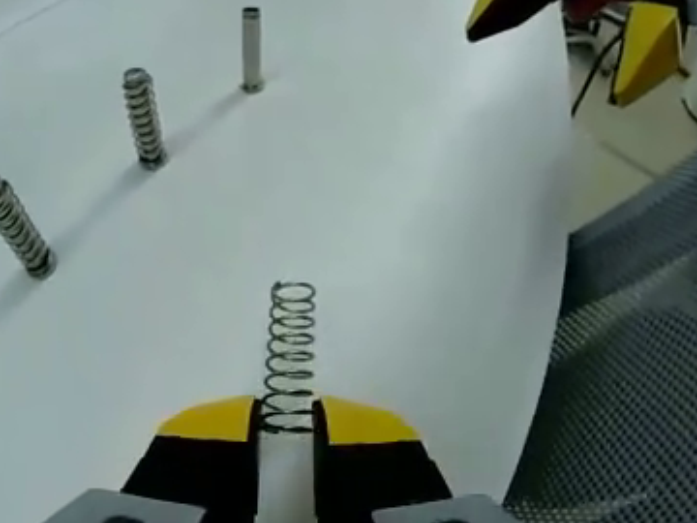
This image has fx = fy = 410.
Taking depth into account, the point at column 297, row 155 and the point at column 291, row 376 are 12 centimetres apart.
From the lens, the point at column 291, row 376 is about 16 centimetres away.
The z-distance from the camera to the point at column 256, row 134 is 23 centimetres.
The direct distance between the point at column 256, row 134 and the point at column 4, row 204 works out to 15 centimetres.
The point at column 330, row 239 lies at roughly 20 centimetres from the camera.
